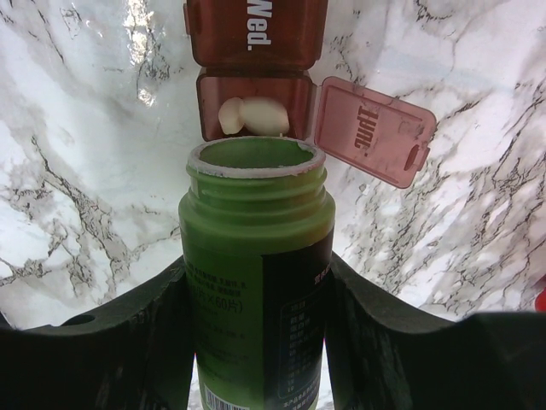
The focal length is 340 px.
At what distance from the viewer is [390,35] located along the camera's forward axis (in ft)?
0.40

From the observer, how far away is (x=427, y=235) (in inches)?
7.82

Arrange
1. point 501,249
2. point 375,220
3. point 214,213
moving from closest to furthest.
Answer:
1. point 214,213
2. point 375,220
3. point 501,249

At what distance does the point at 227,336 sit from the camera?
0.10m

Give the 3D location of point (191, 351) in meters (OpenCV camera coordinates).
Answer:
(-0.027, 0.046, 0.107)

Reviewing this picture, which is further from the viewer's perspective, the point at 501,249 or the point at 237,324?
the point at 501,249

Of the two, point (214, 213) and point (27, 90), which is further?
point (27, 90)

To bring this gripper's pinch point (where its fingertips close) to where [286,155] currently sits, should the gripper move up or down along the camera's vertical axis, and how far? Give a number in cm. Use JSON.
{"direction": "up", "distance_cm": 3.7}

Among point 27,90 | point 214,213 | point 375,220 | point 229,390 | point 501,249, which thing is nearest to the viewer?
point 214,213

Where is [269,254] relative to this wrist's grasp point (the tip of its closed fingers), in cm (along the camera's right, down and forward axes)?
(0.4, -0.8, -6.3)

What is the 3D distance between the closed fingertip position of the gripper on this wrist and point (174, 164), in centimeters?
5.7

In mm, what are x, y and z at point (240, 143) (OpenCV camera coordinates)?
(-12, -21, 113)

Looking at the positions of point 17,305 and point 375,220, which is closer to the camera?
point 375,220

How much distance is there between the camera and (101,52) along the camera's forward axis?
121mm

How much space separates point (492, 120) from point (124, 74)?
0.16m

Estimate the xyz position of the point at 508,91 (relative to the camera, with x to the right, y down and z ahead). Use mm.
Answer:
(98, -48, 138)

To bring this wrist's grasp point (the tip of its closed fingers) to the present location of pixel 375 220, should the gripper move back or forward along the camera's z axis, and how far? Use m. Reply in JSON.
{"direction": "forward", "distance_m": 0.039}

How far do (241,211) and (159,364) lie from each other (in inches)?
1.60

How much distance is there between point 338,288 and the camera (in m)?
0.10

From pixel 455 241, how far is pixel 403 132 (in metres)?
0.13

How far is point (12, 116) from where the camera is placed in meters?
0.14

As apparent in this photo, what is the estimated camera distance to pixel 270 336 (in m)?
0.10

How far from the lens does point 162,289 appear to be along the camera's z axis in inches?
3.67

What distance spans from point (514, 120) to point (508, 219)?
0.07 meters

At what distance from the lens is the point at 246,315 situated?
94mm

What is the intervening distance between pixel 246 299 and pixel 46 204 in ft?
0.45

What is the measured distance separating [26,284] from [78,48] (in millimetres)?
169
